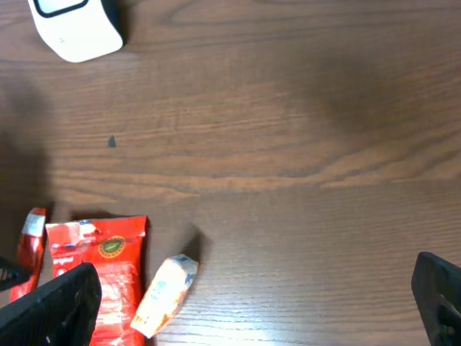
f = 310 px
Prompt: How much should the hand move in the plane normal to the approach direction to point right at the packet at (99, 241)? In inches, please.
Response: Shift 6.6 inches left and 5.7 inches down.

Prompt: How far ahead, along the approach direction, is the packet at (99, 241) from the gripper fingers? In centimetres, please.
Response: 21.0 centimetres along the approach axis.

